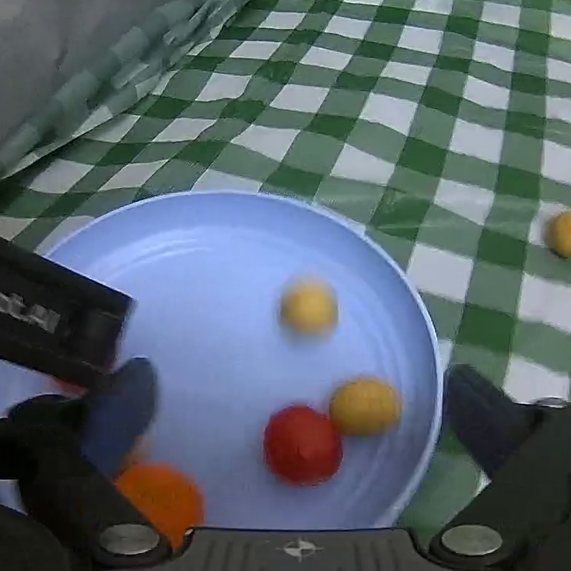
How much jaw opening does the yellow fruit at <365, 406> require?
28 millimeters.

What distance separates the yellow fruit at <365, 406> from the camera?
218 millimeters.

